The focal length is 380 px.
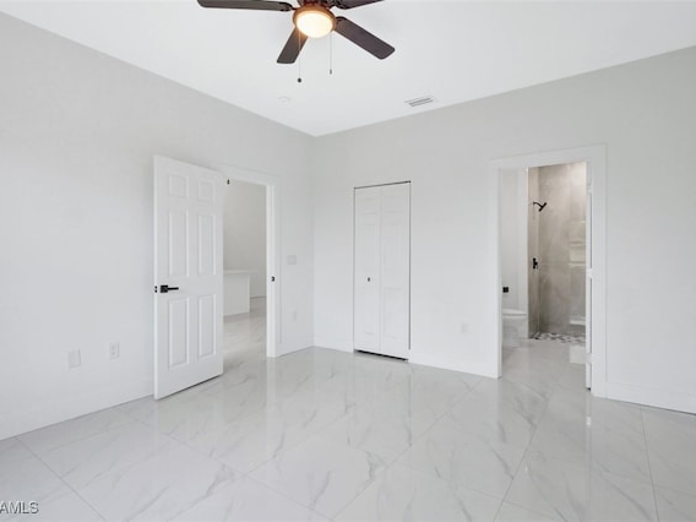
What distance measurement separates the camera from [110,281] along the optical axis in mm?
3086

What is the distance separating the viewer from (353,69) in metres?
3.23

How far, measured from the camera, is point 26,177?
2.63 meters

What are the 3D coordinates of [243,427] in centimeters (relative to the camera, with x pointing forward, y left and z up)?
(272, 76, -119)

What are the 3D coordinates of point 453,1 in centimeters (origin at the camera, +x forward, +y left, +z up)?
(238, -66, 162)

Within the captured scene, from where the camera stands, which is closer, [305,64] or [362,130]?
[305,64]

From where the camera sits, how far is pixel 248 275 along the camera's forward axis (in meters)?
7.90

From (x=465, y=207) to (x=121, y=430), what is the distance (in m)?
3.60

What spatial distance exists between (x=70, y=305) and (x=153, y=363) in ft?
2.81

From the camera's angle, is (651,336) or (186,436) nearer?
(186,436)

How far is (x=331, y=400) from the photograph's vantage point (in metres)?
3.24

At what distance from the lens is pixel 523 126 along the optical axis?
368 centimetres

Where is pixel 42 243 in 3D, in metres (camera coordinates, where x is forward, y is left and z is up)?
(2.70, 2.20, 0.13)

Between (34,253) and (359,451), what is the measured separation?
8.63ft

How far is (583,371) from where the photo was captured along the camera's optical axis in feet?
12.8

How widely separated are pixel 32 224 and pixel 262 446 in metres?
2.23

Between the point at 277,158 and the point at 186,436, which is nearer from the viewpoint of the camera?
the point at 186,436

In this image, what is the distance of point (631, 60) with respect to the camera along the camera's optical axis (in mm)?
3142

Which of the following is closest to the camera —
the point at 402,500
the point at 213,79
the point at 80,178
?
the point at 402,500

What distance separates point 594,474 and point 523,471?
38 centimetres

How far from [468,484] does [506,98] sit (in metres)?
3.41

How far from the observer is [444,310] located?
13.6ft

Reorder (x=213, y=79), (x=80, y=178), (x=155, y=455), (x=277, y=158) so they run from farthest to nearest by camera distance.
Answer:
(x=277, y=158)
(x=213, y=79)
(x=80, y=178)
(x=155, y=455)
